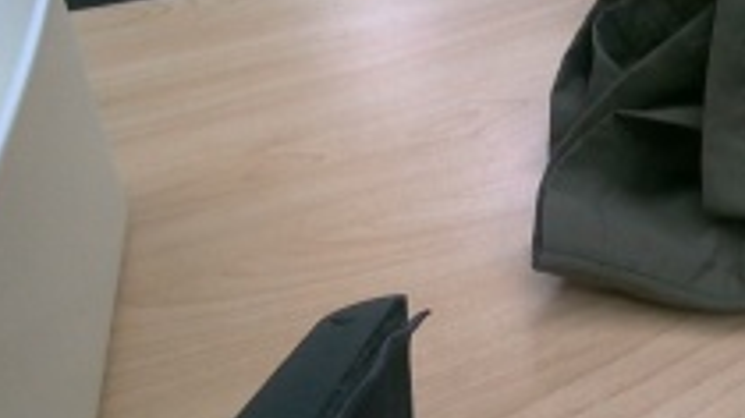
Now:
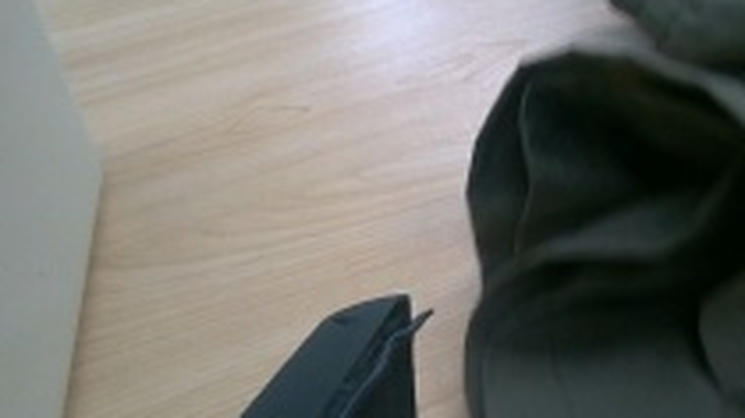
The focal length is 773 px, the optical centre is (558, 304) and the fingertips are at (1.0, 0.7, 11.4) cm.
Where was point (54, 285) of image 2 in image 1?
[86, 315]
